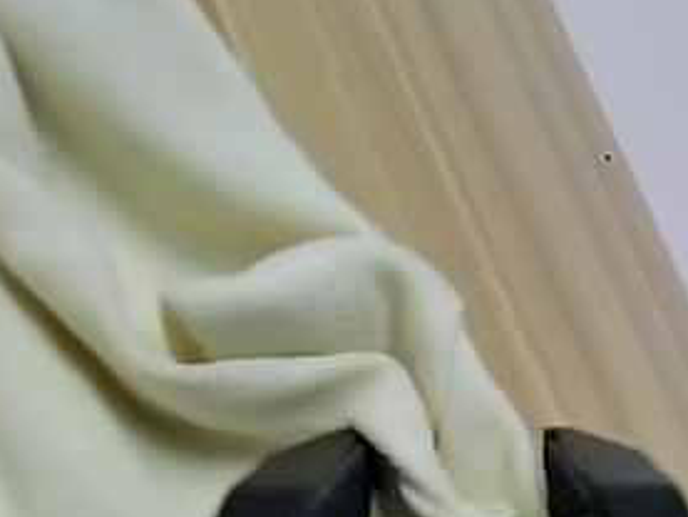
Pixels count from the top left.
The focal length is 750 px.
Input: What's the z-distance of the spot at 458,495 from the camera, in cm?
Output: 8.6 cm
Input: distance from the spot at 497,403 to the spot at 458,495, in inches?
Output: 0.6 in
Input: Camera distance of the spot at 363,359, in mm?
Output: 101 mm
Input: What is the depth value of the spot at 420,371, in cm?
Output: 10.0 cm
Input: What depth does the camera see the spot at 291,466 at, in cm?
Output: 7.6 cm
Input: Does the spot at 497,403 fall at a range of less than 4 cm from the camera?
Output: no
